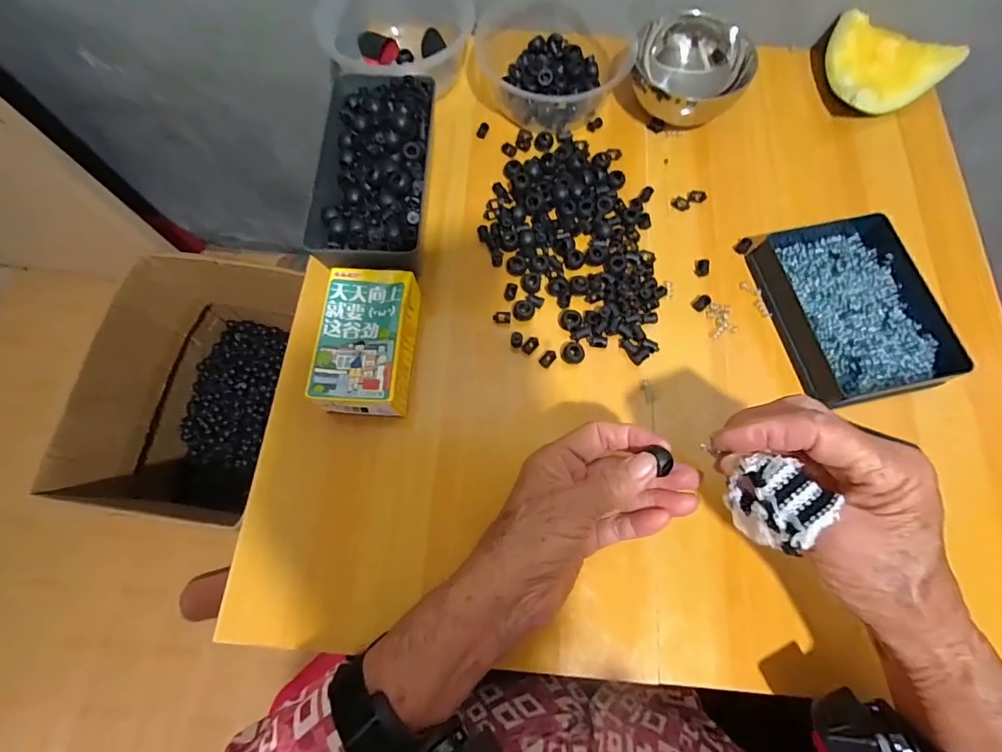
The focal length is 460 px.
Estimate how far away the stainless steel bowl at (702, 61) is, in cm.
42.5
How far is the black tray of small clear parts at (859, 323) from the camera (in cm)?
36.9
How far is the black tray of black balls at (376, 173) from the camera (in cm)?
39.2
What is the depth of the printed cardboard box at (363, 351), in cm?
35.1
